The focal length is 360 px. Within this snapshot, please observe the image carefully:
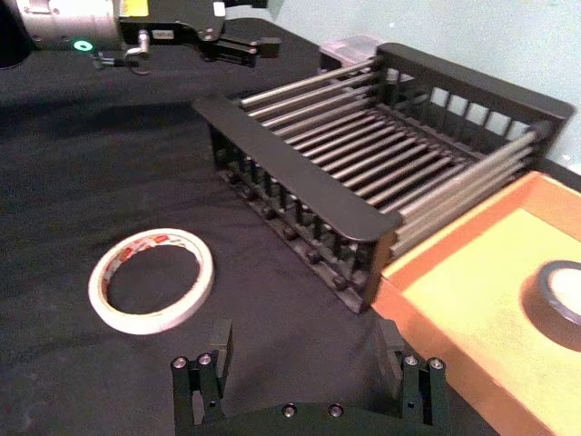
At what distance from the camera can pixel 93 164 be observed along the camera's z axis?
394 millimetres

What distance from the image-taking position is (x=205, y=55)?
0.348 meters

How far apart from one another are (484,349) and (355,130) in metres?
0.282

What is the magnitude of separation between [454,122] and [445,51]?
14.1cm

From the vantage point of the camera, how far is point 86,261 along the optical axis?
0.294 meters

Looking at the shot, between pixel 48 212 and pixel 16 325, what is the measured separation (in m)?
0.125

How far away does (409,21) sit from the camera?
50.1cm

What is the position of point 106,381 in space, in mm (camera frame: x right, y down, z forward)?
(-118, 100, 224)

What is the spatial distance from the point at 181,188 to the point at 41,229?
0.422 ft

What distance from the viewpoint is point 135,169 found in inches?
15.29

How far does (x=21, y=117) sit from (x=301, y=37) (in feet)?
1.668

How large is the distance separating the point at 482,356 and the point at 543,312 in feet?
0.177

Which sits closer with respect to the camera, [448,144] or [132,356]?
[132,356]

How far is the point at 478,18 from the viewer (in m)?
0.417

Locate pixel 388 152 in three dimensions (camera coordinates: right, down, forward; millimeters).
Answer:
(103, -77, 387)

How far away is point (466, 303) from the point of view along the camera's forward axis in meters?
0.266

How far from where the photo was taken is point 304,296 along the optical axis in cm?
27.0

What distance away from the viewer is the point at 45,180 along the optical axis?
0.375 meters

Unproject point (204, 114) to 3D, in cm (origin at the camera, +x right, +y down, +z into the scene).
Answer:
(-7.3, -9.0, 29.7)

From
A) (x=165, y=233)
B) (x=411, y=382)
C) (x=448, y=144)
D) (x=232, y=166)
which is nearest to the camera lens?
(x=411, y=382)

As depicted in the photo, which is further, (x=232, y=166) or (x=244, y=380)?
(x=232, y=166)

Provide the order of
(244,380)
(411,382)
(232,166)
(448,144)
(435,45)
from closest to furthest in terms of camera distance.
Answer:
(411,382)
(244,380)
(232,166)
(448,144)
(435,45)

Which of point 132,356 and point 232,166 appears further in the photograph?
point 232,166
